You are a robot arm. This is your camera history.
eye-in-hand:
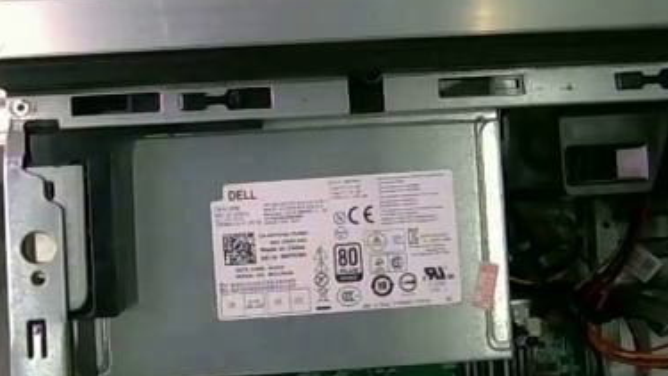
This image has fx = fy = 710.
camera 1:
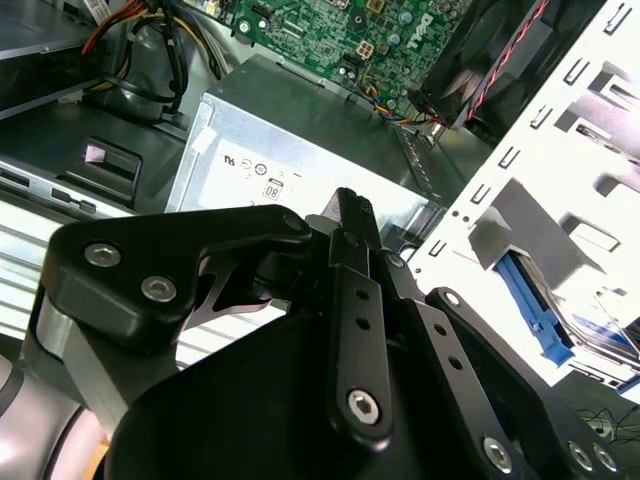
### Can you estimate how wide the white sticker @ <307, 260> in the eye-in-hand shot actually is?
1.7 in

